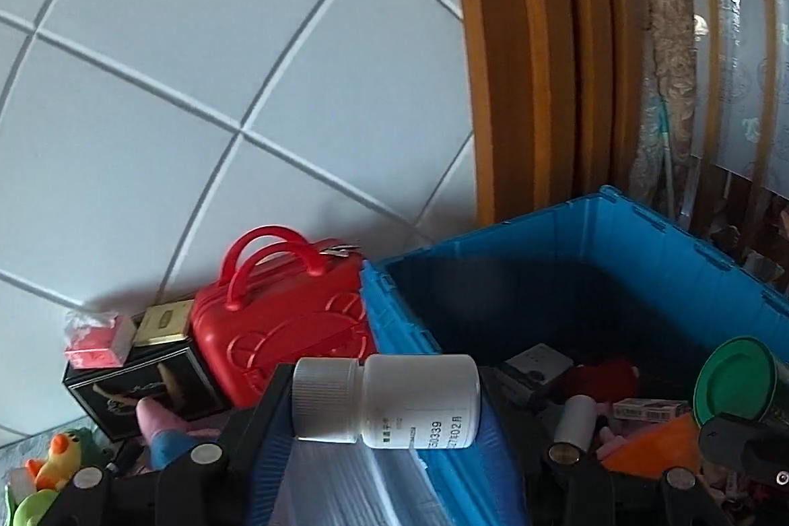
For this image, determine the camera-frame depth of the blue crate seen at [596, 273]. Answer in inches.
24.3 in, roughly.
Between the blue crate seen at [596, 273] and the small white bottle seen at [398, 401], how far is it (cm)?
Around 62.1 cm, point to point.
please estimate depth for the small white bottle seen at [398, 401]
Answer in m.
Close to 0.105 m.
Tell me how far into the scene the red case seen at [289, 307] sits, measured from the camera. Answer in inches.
Depth: 23.4 in.
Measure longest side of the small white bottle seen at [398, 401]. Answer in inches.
I'd say 2.0 in.
